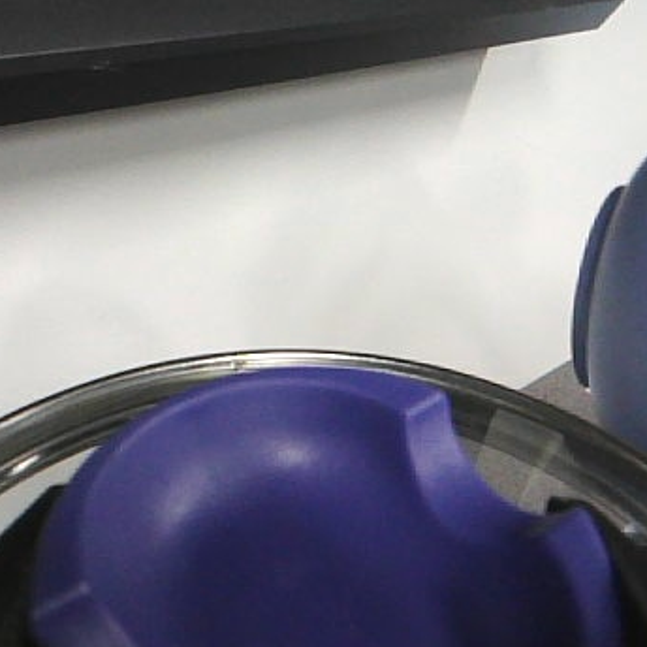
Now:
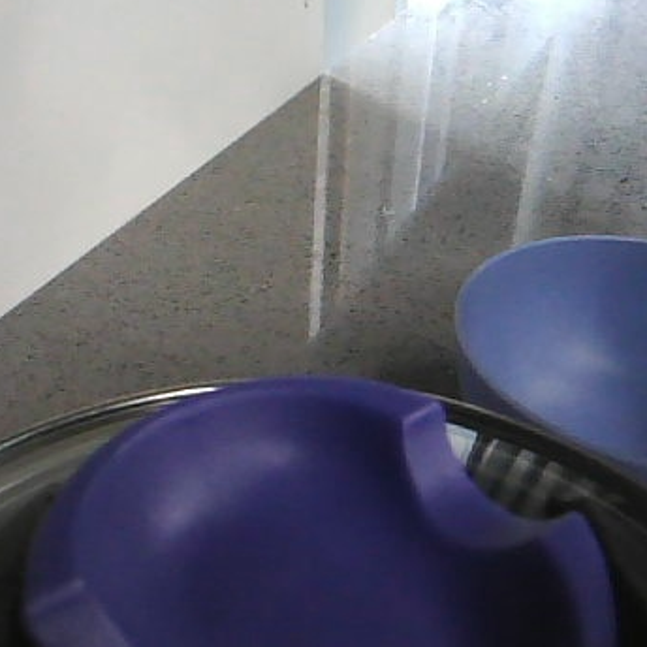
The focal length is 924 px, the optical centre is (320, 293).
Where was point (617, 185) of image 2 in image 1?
out of view
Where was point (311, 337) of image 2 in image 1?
out of view
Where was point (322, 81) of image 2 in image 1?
out of view
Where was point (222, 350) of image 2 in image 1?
hidden
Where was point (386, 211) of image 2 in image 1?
out of view
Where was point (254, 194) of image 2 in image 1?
hidden
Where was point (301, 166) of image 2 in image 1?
out of view
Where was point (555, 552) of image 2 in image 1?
on the gripper
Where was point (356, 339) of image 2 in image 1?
out of view
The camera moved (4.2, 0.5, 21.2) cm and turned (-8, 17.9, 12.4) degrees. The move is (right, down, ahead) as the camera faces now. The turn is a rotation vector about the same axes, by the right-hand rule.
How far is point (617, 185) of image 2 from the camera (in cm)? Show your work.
In image 1: out of view, so can't triangulate
Estimated depth ~ 59.2 cm
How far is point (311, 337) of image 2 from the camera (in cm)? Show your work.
In image 1: out of view, so can't triangulate
Estimated depth ~ 45.0 cm
